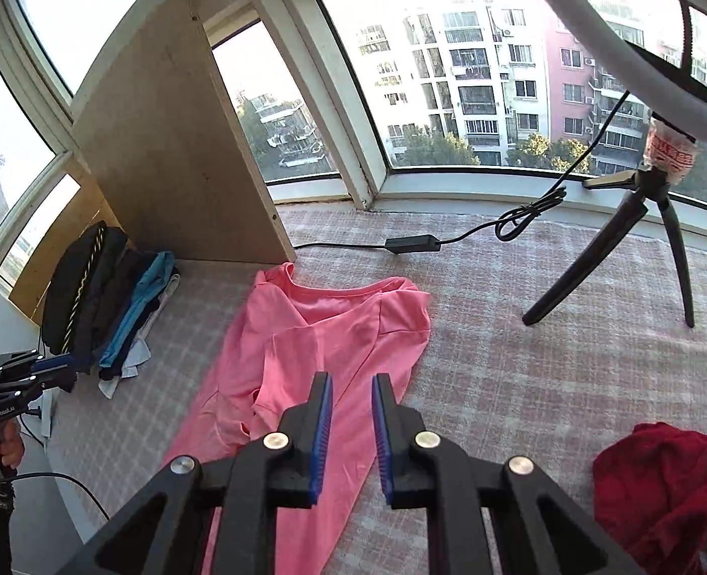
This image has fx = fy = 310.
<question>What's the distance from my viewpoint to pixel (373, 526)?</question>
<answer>It's 20.3 centimetres away.</answer>
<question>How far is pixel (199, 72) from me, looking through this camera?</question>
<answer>Pixel (199, 72) sits about 24.7 centimetres away.</answer>
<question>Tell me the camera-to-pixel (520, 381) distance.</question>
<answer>23.7 centimetres.</answer>
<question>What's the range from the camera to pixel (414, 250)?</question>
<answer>Roughly 35.0 centimetres.</answer>
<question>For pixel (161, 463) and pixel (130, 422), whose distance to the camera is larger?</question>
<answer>Pixel (130, 422).</answer>
